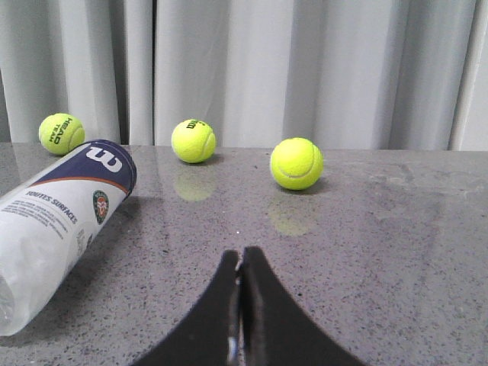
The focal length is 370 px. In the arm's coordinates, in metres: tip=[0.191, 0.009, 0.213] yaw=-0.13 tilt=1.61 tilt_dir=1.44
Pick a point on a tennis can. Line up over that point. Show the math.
Tennis can: at (57, 221)
Going straight down, the gripper lands: below the picture
Error right in the picture ≈ -0.135 m
Error up in the picture ≈ 0.138 m
Picture right, in the arm's axes = (cos(yaw), sin(yaw)) = (cos(-0.13), sin(-0.13)) = (0.992, -0.130)
Picture up, in the arm's axes = (-sin(yaw), cos(yaw)) = (0.130, 0.992)
Move = error right × picture right + error up × picture up = -0.135 × (0.992, -0.130) + 0.138 × (0.130, 0.992) = (-0.116, 0.154) m
Target = tip + move = (0.191, 0.009) + (-0.116, 0.154) = (0.075, 0.163) m
Distance to move = √((-0.116)² + 0.154²) = 0.193 m
Lined up to begin with (within 0.02 m)? 0.193 ≥ 0.02, so no
